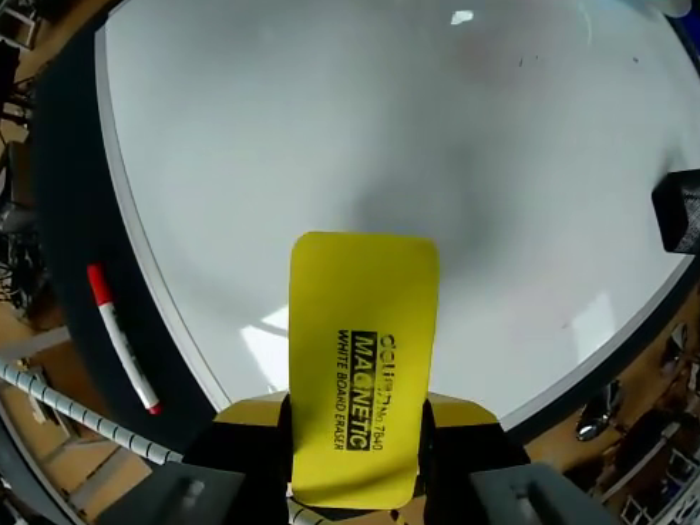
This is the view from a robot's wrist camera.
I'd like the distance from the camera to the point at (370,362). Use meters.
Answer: 0.09 m
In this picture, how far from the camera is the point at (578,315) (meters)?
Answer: 0.19 m
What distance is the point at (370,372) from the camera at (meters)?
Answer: 0.09 m
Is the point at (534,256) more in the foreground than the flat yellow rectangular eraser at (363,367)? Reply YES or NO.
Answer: NO
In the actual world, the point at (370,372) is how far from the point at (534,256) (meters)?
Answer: 0.17 m
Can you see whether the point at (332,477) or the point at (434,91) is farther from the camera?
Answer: The point at (434,91)
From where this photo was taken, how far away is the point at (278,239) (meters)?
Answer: 0.19 m
